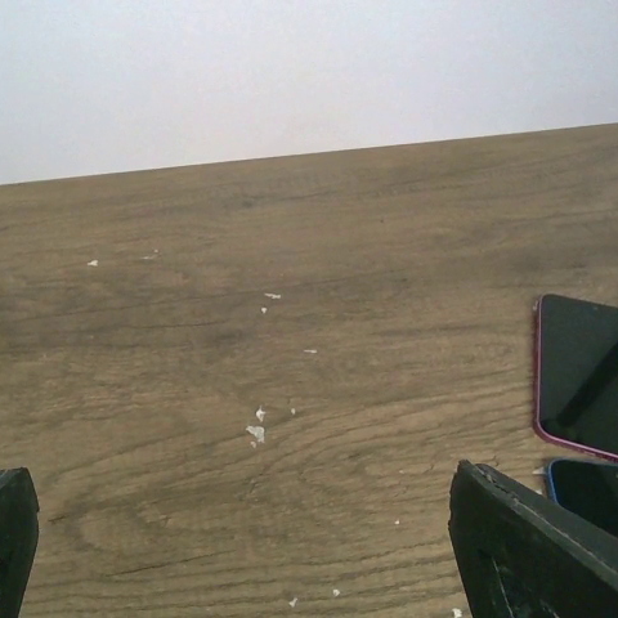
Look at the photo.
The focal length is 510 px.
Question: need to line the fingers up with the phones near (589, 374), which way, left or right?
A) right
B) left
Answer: A

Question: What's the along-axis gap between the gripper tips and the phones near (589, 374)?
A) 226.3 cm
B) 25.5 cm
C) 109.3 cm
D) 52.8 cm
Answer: B

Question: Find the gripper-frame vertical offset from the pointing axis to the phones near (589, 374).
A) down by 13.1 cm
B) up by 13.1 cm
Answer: A

